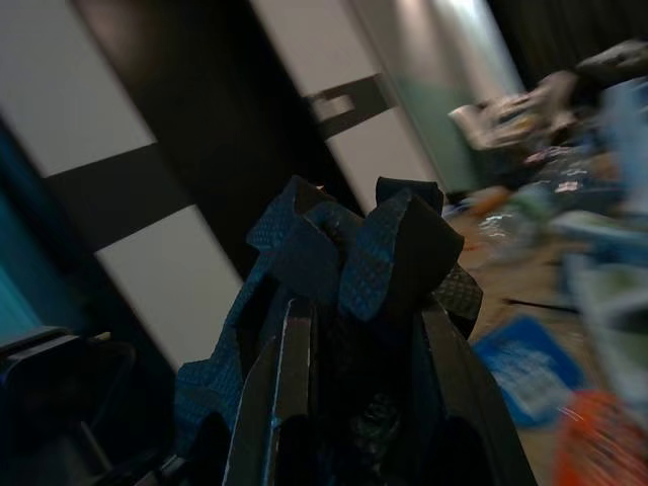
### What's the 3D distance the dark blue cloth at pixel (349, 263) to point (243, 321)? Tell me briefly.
The distance of the dark blue cloth at pixel (349, 263) from point (243, 321) is about 0.051 metres.

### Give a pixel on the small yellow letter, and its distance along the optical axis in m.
No small yellow letter in view, so I can't say.

